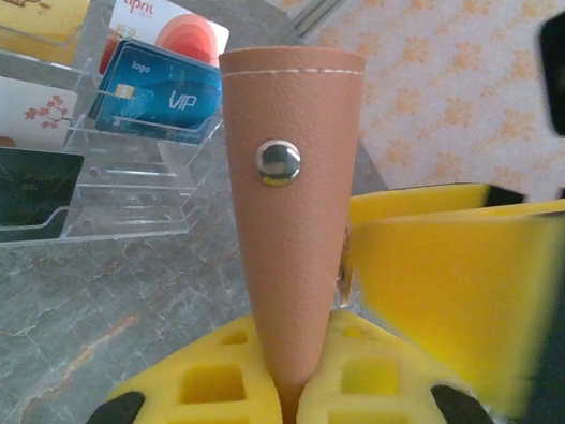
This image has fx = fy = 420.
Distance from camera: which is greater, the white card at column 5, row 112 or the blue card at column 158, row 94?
the blue card

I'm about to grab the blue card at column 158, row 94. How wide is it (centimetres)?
about 5.7 cm

